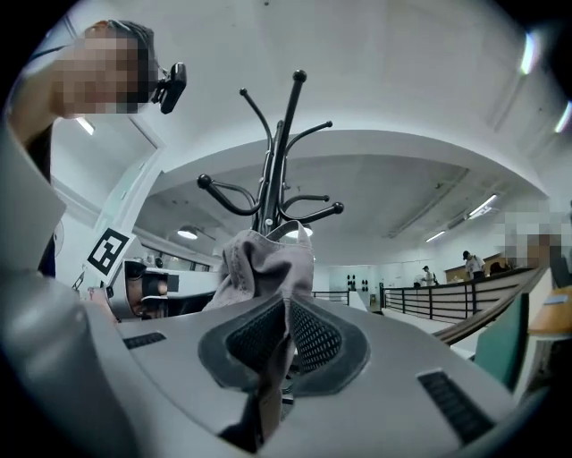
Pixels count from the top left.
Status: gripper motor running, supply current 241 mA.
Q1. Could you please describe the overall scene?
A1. The scene is a bright indoor space with a pale ceiling and lit lamps, seen through a wide, fisheye-like lens. A grey cloth item is at the gripper in the foreground, with a dark stand with branching hooks rising behind it. A person with a blurred face leans in at the upper left, and other people are visible beyond a railing on the right.

Q2. From this vantage point, how far off is the spot at pixel (241, 156)? (Unit: centimeters) Return JSON.
A2. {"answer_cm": 92.7}

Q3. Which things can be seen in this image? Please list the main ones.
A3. The image shows a black coat stand, a grey cloth item, a black-and-white square marker, a railing, ceiling lights and several people.

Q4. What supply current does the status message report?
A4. The reported supply current is 241 mA.

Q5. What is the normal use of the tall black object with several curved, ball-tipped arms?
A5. It is normally used for hanging coats, hats, bags and similar items.

